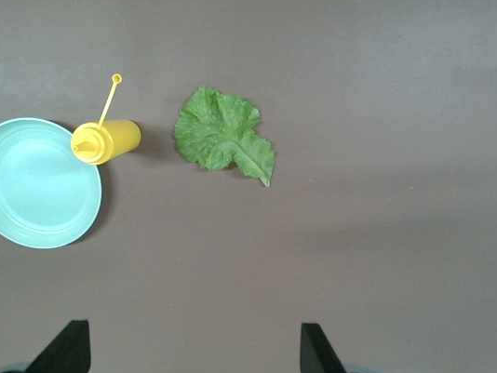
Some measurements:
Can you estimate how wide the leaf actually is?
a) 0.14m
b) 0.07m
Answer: a
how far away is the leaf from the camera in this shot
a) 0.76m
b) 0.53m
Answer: b
